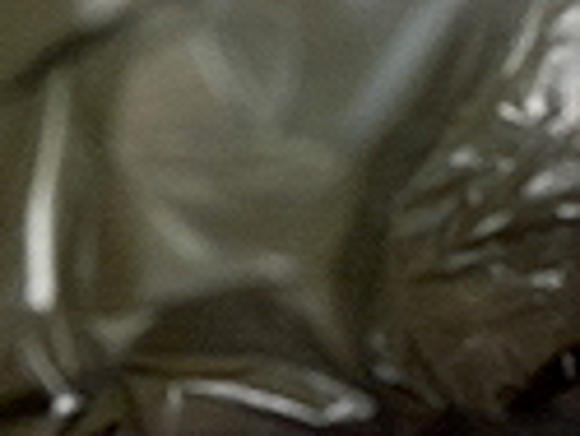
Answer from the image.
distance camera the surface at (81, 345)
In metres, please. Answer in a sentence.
From the viewpoint of this photo, the surface at (81, 345) is 0.112 metres away.

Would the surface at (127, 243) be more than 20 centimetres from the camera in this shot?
no

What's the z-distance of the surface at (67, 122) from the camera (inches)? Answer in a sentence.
From the viewpoint of this photo, the surface at (67, 122) is 4.7 inches away.

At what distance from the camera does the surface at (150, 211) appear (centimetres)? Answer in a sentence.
The surface at (150, 211) appears at a camera distance of 11.8 centimetres.

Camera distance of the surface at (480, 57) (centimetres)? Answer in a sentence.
From the viewpoint of this photo, the surface at (480, 57) is 12.6 centimetres away.

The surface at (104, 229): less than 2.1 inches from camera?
no

